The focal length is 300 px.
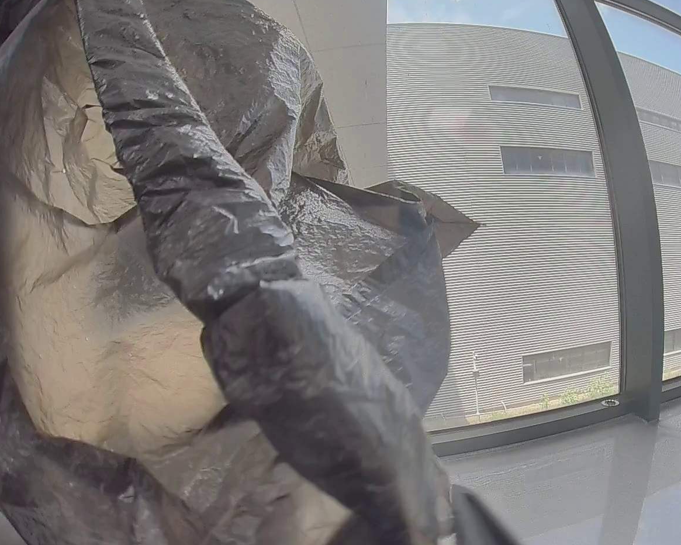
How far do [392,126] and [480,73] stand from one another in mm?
434

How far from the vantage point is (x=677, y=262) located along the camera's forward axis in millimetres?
789

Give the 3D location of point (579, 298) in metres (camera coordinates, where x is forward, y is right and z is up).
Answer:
(0.883, 0.866, -0.063)

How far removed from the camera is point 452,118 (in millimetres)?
1024

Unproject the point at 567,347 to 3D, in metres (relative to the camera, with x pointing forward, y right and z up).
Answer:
(0.871, 0.819, -0.250)

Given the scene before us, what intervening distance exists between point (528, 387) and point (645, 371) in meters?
0.472

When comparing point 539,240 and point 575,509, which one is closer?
point 575,509

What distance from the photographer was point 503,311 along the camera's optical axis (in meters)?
0.928

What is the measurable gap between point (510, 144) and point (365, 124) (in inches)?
21.03

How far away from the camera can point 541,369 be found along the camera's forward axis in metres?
0.880

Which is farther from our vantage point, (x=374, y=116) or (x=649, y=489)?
(x=374, y=116)

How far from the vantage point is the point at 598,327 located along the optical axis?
0.854 metres

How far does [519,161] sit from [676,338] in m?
1.041

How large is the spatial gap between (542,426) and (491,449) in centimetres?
19.9

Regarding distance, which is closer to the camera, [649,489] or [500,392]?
[649,489]

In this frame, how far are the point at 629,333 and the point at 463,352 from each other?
68.7 cm

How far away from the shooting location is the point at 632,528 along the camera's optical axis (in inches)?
11.42

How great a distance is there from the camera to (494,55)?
1026 mm

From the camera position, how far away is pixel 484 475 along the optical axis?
0.673 metres

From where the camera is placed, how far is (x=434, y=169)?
1017 mm

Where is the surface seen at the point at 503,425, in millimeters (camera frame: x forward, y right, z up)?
(839, 543, -516)
